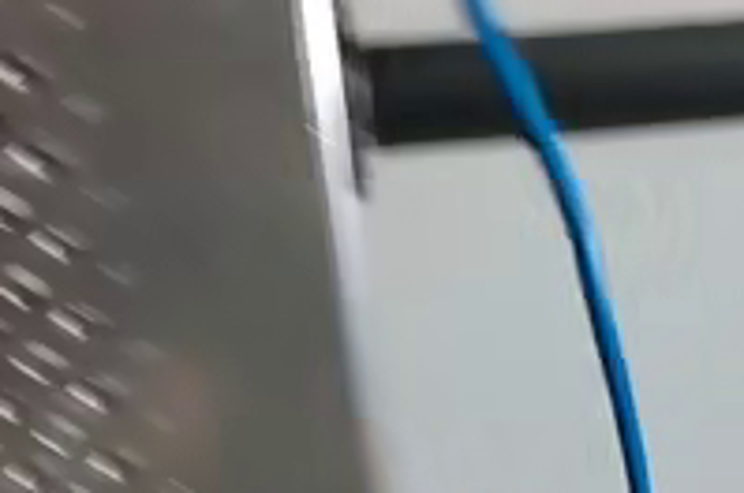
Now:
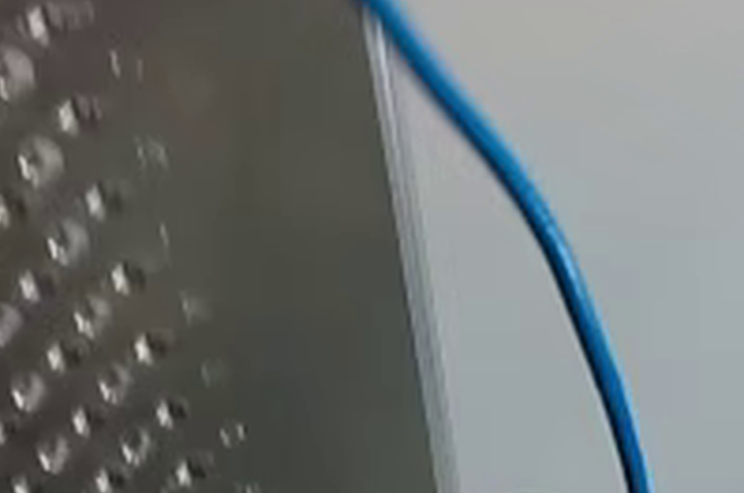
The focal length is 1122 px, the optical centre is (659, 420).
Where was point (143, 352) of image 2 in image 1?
out of view
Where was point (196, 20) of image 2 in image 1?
out of view
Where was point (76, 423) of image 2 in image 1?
out of view
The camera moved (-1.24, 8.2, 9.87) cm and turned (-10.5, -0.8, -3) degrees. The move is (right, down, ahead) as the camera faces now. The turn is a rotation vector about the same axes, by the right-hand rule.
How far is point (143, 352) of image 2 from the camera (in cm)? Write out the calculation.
Same point in image 1: out of view, so can't triangulate
Estimated depth ≈ 27.6 cm
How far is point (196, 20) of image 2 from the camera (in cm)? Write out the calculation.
Same point in image 1: out of view, so can't triangulate
Estimated depth ≈ 23.3 cm
